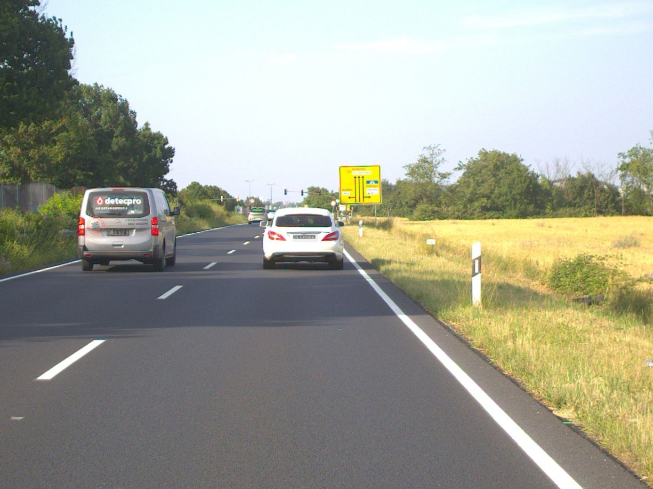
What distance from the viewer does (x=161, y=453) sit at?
10013 mm

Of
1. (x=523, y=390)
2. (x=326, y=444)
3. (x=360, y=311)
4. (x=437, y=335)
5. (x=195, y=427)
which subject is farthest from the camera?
(x=360, y=311)

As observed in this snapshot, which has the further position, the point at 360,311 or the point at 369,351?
the point at 360,311

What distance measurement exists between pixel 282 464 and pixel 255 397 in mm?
3428

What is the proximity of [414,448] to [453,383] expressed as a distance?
3712mm

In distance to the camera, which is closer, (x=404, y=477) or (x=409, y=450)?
(x=404, y=477)

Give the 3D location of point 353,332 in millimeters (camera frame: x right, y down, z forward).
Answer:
(327, 1046, 19397)

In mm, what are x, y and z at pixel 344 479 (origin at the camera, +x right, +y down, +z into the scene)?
(104, 1316, 9113)

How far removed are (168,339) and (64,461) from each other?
28.1 feet

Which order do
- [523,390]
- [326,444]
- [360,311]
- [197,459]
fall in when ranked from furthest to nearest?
[360,311] > [523,390] > [326,444] > [197,459]

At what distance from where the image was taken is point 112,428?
11122mm

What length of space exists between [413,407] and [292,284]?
1822cm

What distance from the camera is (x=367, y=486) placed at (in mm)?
8818

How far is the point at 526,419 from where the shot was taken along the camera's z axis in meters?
11.6

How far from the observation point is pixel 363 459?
9931mm

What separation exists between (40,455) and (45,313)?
12814mm

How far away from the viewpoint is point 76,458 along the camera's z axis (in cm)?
977

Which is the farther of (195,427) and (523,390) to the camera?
(523,390)

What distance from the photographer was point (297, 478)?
917 centimetres

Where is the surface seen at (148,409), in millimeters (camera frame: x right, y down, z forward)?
(-1340, 1237, 12142)

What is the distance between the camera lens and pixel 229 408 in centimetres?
1220

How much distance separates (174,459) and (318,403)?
9.42ft

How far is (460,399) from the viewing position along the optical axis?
12.8 metres
